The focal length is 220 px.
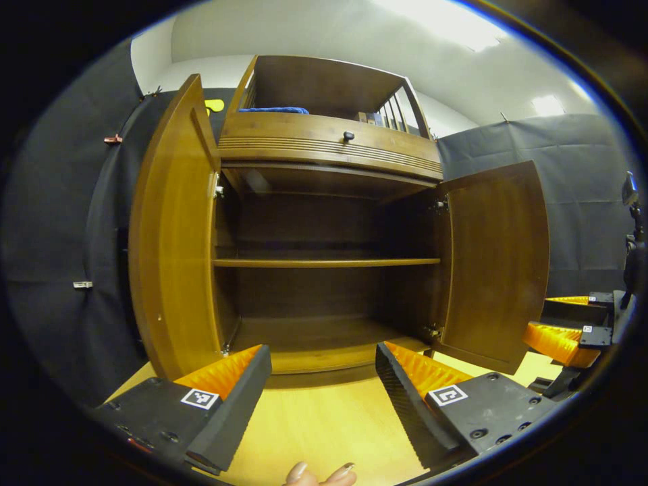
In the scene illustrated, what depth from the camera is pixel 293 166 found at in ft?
1.430

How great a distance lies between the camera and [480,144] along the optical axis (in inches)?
37.24

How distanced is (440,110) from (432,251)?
2.026 metres

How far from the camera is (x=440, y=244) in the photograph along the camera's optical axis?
518mm

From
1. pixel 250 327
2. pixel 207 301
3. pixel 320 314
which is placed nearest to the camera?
pixel 207 301

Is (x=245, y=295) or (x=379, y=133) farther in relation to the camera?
(x=245, y=295)

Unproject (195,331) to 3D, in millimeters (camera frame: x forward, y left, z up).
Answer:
(249, 186, -146)

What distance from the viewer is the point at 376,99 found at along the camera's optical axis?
74.2cm

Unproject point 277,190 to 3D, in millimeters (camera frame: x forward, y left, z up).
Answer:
(702, 158, 202)

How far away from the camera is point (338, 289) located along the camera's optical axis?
32.53 inches

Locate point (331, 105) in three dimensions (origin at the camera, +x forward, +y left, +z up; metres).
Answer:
(0.816, -0.039, 0.725)

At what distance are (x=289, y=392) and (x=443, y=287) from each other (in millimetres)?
501

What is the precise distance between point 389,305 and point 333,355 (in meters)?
0.353

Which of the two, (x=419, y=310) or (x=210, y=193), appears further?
(x=419, y=310)

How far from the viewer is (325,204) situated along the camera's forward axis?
30.73 inches

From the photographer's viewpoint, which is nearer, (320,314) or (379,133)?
(379,133)

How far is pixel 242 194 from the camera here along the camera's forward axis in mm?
704

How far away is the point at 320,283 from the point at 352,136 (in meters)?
0.593

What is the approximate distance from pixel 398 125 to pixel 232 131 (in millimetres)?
636

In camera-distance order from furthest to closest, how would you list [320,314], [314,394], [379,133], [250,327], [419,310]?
[320,314]
[250,327]
[419,310]
[379,133]
[314,394]

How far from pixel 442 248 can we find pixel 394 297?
1.050 ft

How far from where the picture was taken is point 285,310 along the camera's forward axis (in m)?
0.790

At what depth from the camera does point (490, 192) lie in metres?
0.355
